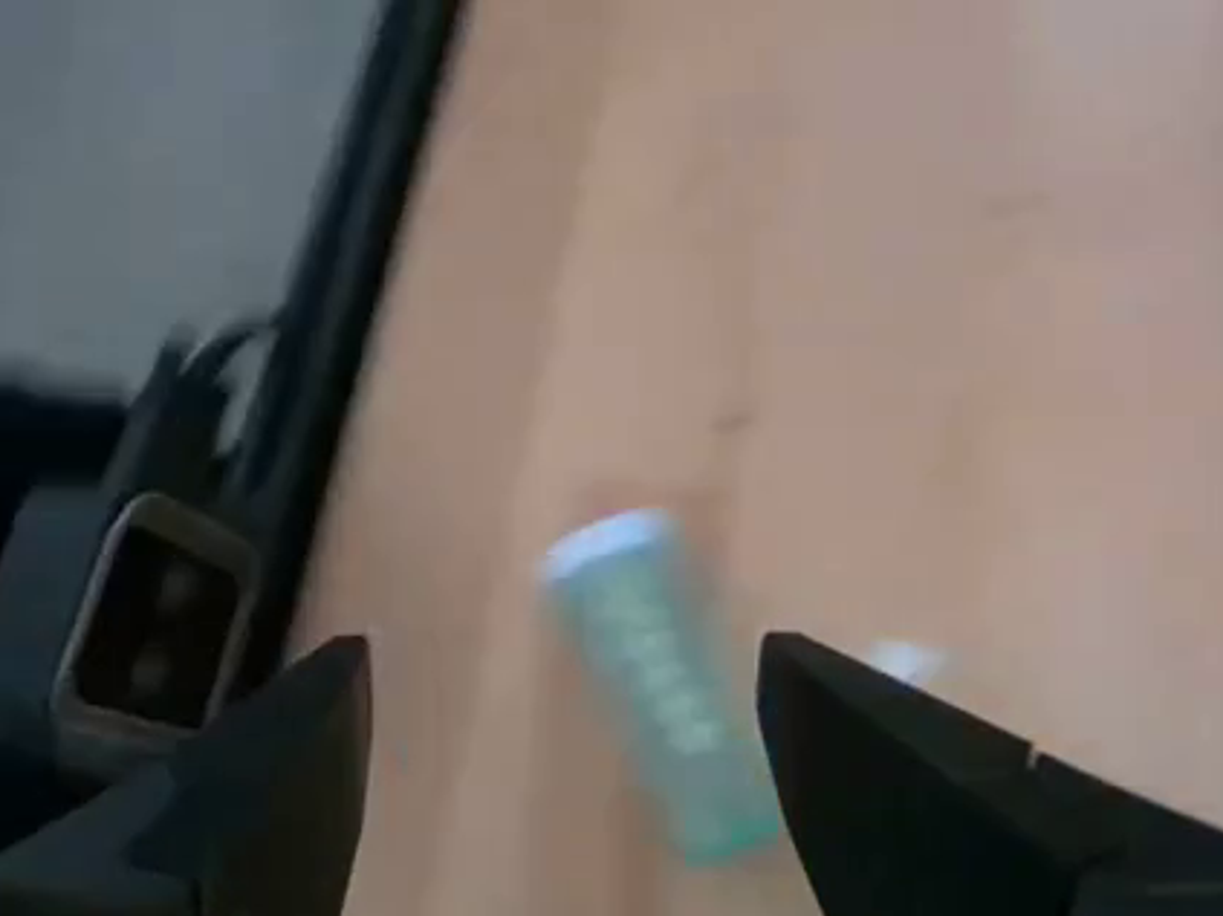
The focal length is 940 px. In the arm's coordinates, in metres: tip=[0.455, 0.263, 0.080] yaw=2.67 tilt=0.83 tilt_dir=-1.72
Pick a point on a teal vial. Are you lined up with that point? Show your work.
Teal vial: pixel (660, 694)
Where the gripper would land, going straight down: (691, 777)
Error right in the picture ≈ -0.005 m
Error up in the picture ≈ 0.016 m
Picture right, in the arm's axes = (cos(yaw), sin(yaw)) = (cos(2.67), sin(2.67)) = (-0.891, 0.454)
Picture up, in the arm's axes = (-sin(yaw), cos(yaw)) = (-0.454, -0.891)
Move = error right * picture right + error up * picture up = -0.005 * (-0.891, 0.454) + 0.016 * (-0.454, -0.891) = (-0.003, -0.017) m
Goal = tip + move = (0.455, 0.263) + (-0.003, -0.017) = (0.452, 0.246) m
Length of the move = sqrt((-0.003)^2 + (-0.017)^2) = 0.017 m
Lined up (within 0.02 m)? 0.017 < 0.02, so yes
